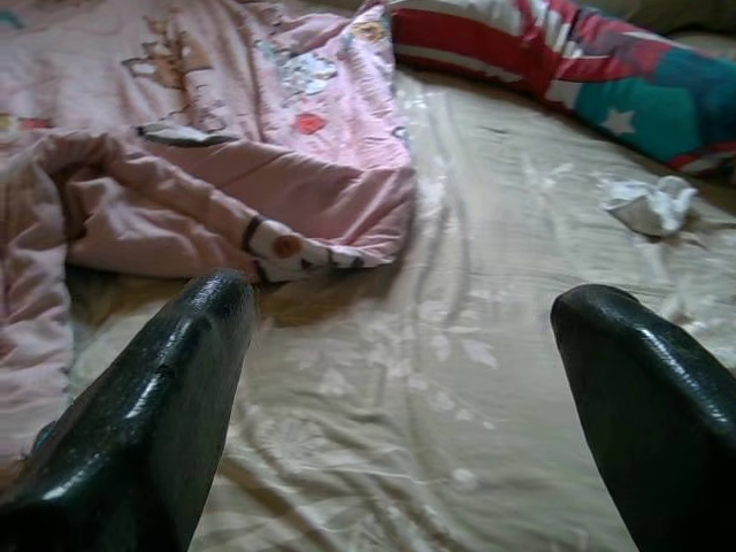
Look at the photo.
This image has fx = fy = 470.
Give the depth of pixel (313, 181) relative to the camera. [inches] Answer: 21.5 inches.
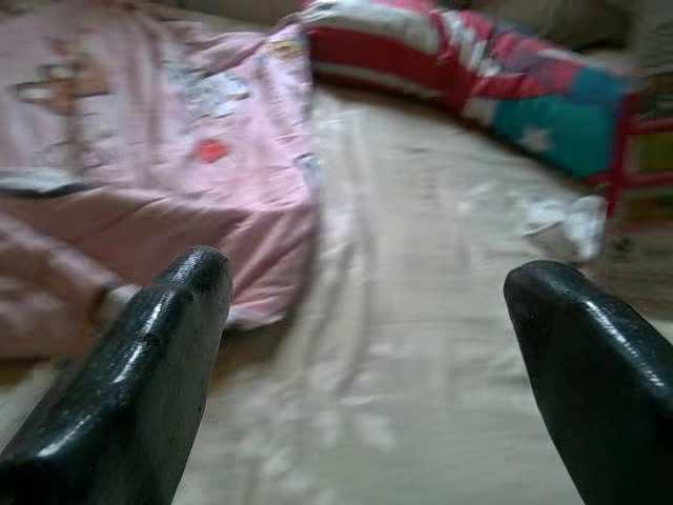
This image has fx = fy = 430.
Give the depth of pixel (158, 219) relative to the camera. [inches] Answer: 16.6 inches.
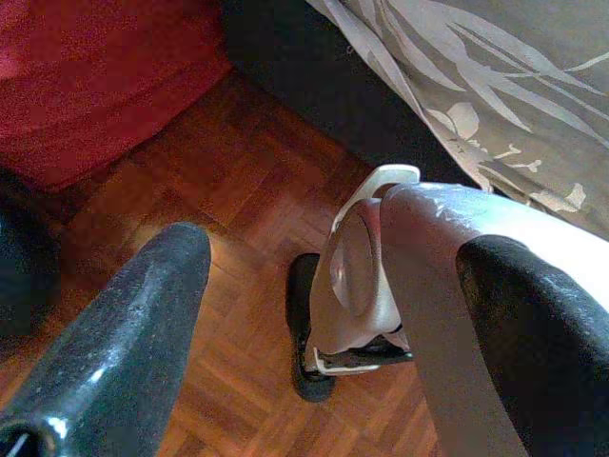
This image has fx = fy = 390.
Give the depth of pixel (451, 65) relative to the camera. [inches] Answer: 11.3 inches.
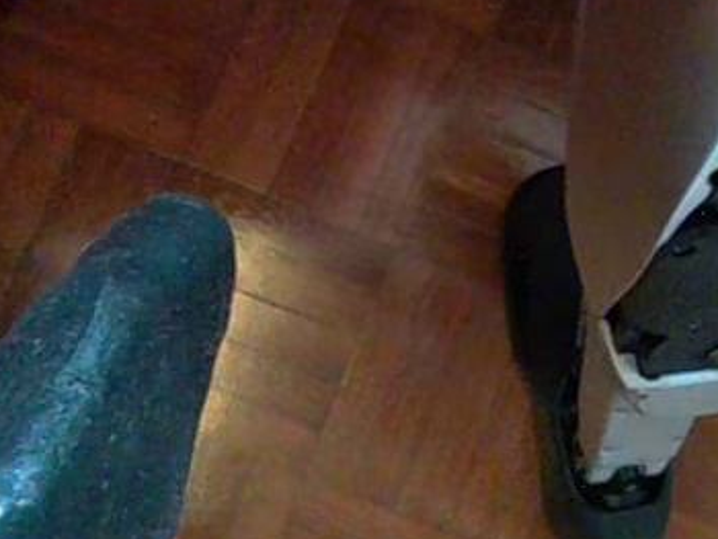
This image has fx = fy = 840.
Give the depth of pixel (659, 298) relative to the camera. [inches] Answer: 7.4 inches.
